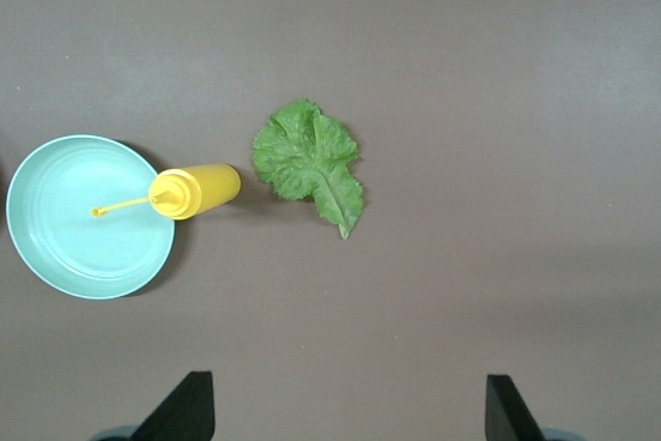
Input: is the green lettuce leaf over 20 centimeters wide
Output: no
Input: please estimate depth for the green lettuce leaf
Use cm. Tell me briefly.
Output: 54.8 centimeters from the camera.
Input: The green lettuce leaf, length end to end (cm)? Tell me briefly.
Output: Roughly 14.5 centimeters at its longest.
